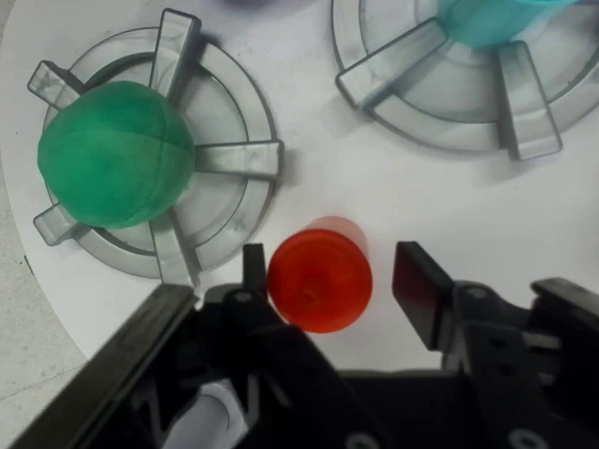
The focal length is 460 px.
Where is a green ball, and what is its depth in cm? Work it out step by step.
Location: (116, 150)
Endpoints: (58, 199), (178, 113)
Apparent span = √((178 - 58)² + (199 - 113)²) = 148 px
Actual span ≈ 6.1 cm
Distance from the camera = focal length · actual span / apparent span = 460 · 6.1 / 148 = 19.0 cm
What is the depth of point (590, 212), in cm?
20.7
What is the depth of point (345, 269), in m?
0.15
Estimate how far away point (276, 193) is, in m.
0.24
